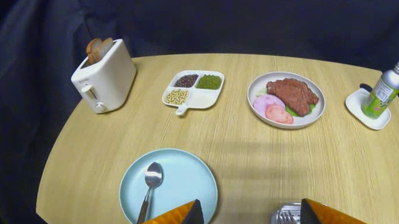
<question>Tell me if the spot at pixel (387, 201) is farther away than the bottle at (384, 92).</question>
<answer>no</answer>
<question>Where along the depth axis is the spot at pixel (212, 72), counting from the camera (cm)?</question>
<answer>55.9</answer>
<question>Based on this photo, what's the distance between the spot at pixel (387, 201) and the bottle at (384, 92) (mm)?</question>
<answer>277</answer>
